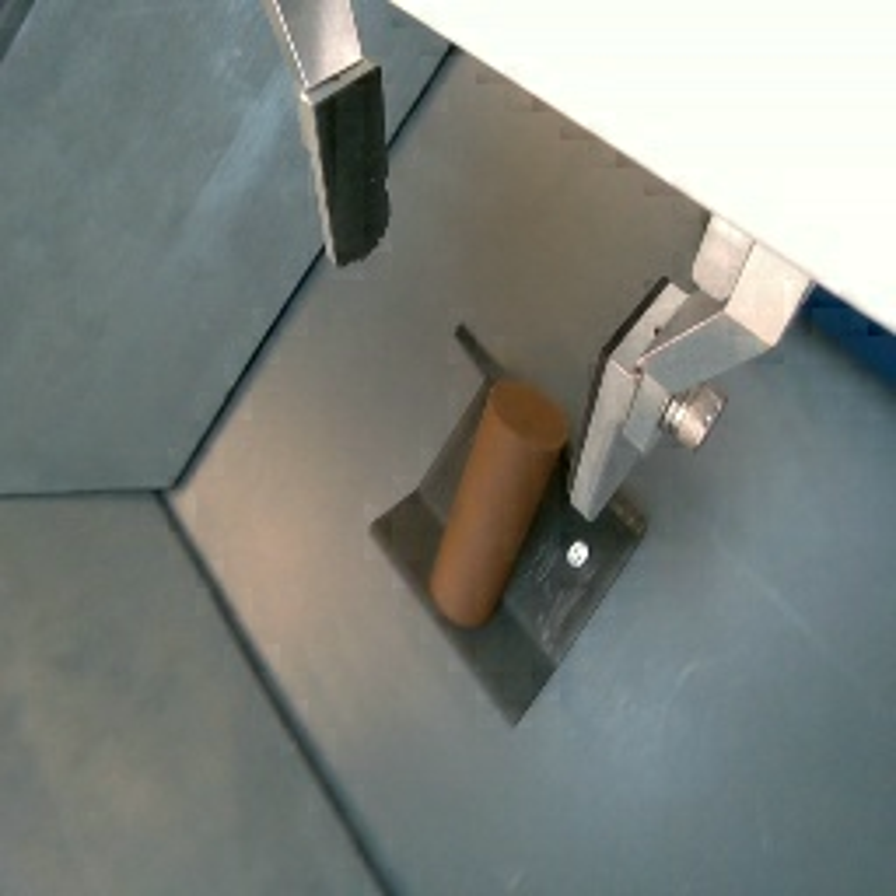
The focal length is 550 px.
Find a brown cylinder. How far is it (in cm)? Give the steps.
Location: (519, 435)
Edge pixels: (460, 493), (530, 516)
Apparent span = √((530 - 460)² + (516 - 493)²) = 74 px
Physical span ≈ 3.6 cm
Depth = focal length · physical span / apparent span = 550 · 3.6 / 74 = 26.8 cm
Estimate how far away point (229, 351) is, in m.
0.411
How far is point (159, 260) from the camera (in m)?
0.385
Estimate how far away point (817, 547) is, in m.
0.286
